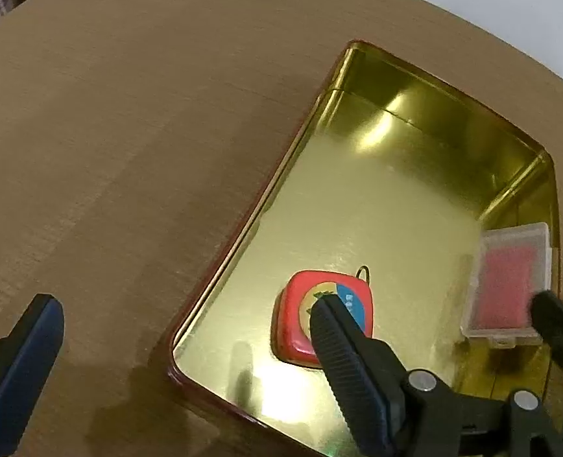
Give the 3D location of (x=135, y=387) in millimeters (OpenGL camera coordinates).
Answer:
(-62, -73, -162)

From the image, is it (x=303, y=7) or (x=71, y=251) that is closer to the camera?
(x=71, y=251)

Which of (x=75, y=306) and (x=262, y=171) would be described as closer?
(x=75, y=306)

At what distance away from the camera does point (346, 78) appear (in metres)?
0.267

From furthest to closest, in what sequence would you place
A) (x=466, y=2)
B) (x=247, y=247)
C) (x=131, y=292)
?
(x=466, y=2) → (x=247, y=247) → (x=131, y=292)

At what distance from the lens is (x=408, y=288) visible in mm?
215

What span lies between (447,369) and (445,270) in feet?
0.193

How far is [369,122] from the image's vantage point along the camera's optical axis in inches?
10.68

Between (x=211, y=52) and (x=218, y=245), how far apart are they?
0.554 ft

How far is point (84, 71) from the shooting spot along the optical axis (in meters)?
0.257

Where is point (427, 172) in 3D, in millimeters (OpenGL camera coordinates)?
(102, 36, -260)

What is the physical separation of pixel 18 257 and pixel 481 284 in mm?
259

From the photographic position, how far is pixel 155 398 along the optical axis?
16.1cm

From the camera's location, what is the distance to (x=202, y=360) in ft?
0.572

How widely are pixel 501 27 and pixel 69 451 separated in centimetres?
57.4

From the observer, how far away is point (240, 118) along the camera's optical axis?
0.255 m

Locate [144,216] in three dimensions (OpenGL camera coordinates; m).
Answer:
(-0.073, 0.006, -0.206)

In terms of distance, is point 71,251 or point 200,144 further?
point 200,144

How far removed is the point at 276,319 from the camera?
0.192 meters

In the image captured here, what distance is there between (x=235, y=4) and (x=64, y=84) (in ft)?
0.601

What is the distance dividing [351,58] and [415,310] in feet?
0.537

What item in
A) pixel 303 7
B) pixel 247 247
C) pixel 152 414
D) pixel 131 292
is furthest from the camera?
pixel 303 7

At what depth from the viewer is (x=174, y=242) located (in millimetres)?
202
